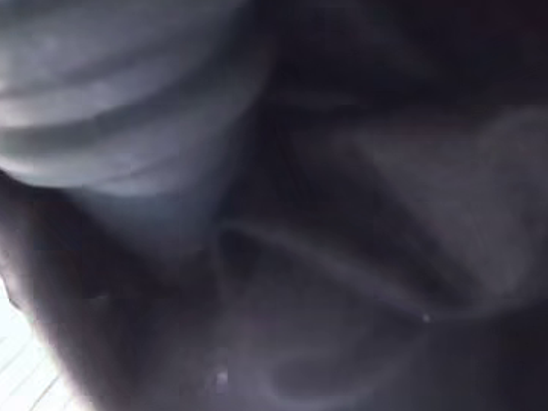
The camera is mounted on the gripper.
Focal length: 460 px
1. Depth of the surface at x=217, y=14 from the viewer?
6.2 cm.
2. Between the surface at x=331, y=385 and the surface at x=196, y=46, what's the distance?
6.0 cm.
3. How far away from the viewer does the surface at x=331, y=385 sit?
8.1 cm.
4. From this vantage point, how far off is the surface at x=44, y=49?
5.7 cm.
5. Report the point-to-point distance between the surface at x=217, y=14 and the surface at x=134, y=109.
1.7 cm.
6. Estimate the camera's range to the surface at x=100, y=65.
5.9 cm.
